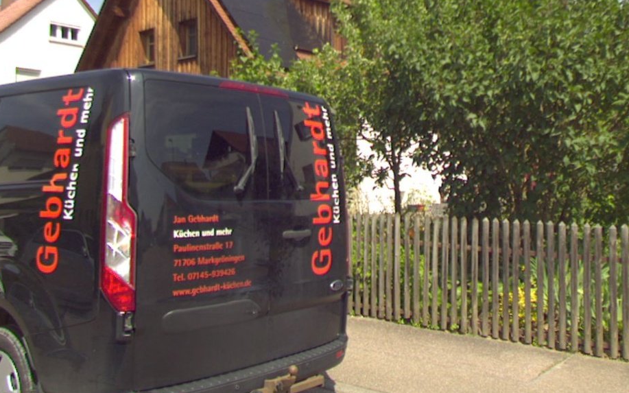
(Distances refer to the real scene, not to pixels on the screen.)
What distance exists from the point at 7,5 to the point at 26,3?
191cm

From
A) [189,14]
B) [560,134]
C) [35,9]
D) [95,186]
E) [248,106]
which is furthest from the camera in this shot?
[35,9]

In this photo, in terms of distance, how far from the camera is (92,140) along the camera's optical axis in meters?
3.23

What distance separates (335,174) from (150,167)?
1.29 metres

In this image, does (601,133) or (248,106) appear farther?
(601,133)

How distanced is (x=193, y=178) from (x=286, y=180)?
0.92 meters

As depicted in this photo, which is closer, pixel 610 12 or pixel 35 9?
pixel 610 12

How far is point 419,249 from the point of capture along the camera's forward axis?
629 centimetres

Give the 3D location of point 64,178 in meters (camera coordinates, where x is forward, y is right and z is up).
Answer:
(3.18, -1.14, 0.08)

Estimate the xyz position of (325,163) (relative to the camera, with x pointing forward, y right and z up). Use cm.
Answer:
(401, 7, 19)

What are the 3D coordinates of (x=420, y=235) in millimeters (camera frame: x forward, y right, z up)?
(6289, 973, -344)

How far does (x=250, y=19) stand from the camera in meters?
19.3

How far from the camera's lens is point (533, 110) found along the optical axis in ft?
20.3

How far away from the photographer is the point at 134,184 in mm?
3104

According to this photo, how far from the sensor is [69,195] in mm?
3249

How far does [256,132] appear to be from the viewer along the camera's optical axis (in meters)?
3.56

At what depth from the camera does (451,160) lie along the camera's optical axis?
22.4 feet

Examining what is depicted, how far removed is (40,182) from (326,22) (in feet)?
62.5

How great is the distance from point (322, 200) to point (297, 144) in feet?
1.28

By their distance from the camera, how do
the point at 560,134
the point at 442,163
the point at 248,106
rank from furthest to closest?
the point at 442,163
the point at 560,134
the point at 248,106

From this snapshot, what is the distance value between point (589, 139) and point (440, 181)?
1.63m

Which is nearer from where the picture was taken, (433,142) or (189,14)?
(433,142)

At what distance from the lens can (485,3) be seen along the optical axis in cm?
767
